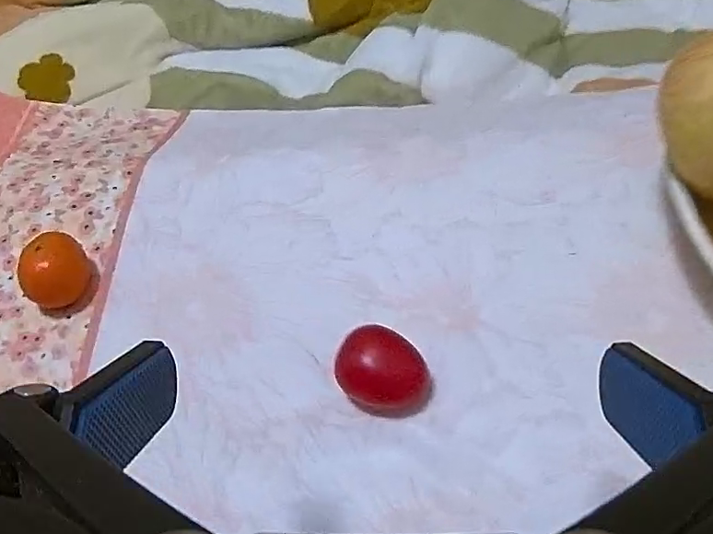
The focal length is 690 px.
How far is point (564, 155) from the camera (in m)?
0.323
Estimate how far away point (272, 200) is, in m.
0.327
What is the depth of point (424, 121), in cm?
36.1
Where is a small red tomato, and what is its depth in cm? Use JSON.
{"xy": [381, 368], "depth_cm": 24.3}
